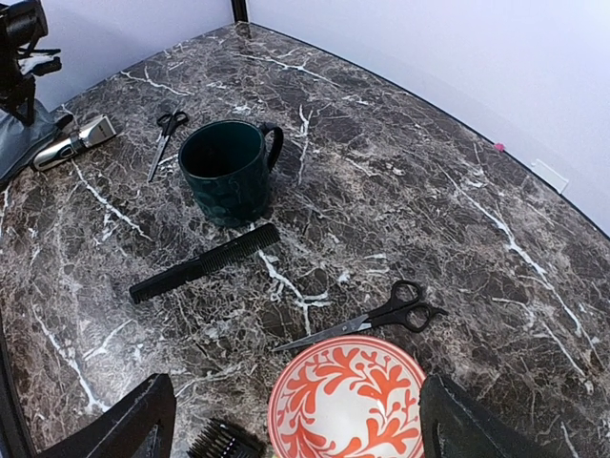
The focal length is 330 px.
how far to strafe and how far to raise or lower to aim at the plate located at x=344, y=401
I need it in cm.
=> 3.8 centimeters right and 13.8 centimeters down
What advance is still needed to bring the fingertips level with the plate? I need it in cm.
=> 9.2 centimeters
Which one's nearer to the gripper jaws — the scissors located at x=405, y=309 or the dark green cup?
=> The scissors
